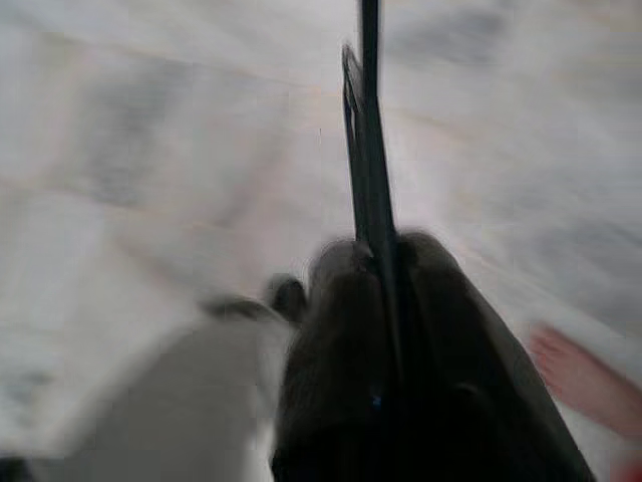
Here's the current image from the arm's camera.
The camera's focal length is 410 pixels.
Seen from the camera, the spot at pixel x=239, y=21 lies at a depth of 686 mm.
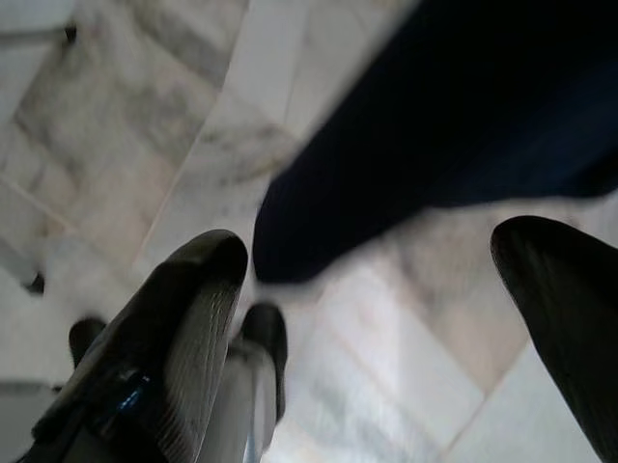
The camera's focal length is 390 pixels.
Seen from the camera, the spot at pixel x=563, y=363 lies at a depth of 78 mm.
